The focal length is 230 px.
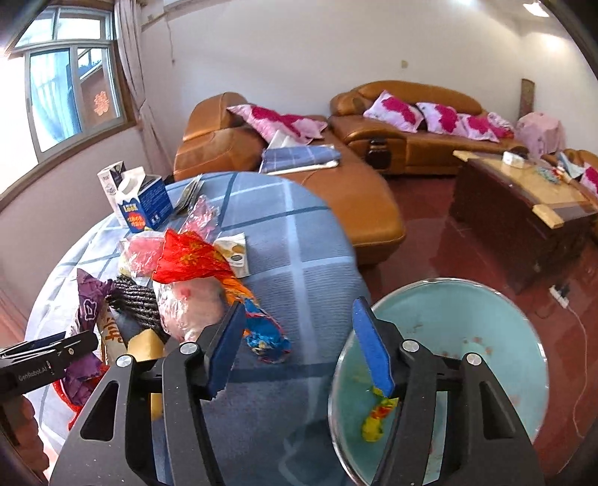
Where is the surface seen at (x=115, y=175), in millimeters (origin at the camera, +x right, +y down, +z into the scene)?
(-325, -125, 308)

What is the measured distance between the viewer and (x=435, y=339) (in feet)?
0.797

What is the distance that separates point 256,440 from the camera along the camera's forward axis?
106 millimetres

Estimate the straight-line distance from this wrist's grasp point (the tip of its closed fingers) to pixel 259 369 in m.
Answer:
0.061

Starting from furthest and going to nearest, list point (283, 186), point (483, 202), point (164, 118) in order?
point (164, 118), point (483, 202), point (283, 186)

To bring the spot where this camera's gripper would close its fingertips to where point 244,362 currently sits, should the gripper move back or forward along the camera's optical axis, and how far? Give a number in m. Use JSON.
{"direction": "forward", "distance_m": 0.022}

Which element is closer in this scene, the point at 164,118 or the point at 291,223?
the point at 291,223

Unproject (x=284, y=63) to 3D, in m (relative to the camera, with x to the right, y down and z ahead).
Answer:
(-0.122, -1.896, 1.855)

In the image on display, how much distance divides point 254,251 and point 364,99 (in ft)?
7.385

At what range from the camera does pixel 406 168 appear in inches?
64.95

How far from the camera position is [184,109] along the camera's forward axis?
2.020 m

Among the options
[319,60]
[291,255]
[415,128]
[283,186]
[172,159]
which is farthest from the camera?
[172,159]

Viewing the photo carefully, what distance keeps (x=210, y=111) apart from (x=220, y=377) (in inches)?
59.86

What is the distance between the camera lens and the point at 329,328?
0.170m

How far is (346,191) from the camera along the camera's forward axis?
84.4 centimetres

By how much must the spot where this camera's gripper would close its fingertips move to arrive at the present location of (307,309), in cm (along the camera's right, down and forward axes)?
(0.9, 1.6, 5.5)

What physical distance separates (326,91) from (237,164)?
1706 millimetres

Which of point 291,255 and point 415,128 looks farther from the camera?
point 415,128

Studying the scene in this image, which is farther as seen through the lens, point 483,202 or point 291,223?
point 483,202

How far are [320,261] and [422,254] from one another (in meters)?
1.062

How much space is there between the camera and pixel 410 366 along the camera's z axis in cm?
6.2

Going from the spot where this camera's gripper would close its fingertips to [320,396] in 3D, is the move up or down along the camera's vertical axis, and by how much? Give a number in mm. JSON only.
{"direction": "down", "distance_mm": 67}

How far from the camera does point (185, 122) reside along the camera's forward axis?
211.2 centimetres

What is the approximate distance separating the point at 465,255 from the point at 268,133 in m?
1.317

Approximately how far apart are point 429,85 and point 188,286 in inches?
114.41

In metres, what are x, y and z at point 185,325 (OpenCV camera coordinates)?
(-0.080, 0.058, 0.146)

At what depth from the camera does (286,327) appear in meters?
0.174
